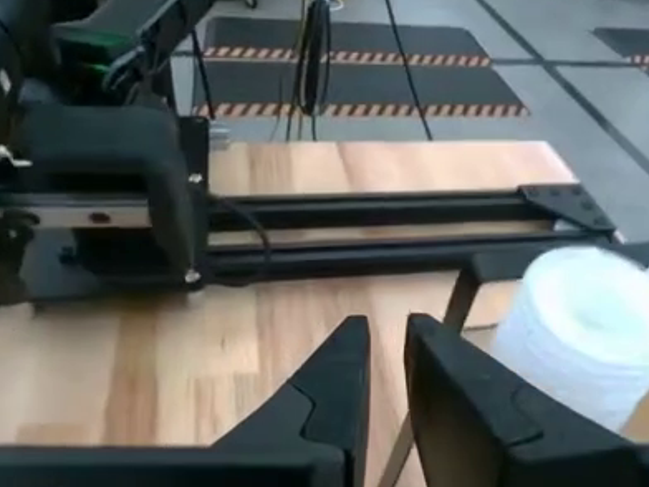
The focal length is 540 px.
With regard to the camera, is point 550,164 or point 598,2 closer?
point 550,164

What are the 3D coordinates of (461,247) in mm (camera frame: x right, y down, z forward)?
(107, 3, 418)

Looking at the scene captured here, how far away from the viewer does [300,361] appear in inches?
13.43

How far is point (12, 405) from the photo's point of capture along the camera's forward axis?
1.001ft

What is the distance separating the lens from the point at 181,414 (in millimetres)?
307

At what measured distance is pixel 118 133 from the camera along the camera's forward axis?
148 millimetres

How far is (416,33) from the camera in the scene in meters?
2.82

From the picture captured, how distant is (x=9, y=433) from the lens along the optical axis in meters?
0.29

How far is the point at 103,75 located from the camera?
24.7 cm

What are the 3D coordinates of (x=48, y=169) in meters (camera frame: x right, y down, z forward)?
(-0.075, -0.020, 0.146)

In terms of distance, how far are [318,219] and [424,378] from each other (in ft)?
1.14

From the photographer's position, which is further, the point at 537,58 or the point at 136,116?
the point at 537,58

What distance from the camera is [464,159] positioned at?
1.753ft

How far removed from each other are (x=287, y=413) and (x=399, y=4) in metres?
3.44

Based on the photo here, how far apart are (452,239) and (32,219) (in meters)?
0.32

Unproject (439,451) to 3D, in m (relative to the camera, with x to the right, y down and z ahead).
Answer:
(0.017, 0.032, 0.080)

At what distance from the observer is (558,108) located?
2392mm

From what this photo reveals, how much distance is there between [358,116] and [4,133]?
1.99m

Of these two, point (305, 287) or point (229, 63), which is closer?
point (305, 287)

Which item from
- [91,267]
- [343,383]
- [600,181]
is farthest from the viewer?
[600,181]

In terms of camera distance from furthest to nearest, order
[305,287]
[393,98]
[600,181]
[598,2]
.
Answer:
[598,2], [393,98], [600,181], [305,287]

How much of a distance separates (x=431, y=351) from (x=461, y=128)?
2202 millimetres

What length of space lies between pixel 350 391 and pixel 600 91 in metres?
2.91
